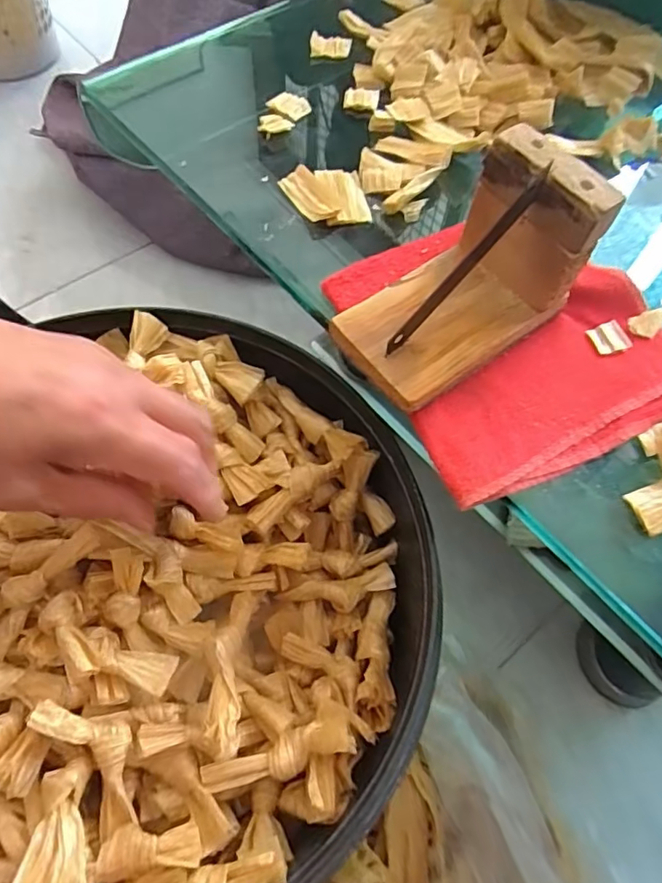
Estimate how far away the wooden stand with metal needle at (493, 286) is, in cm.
25.2
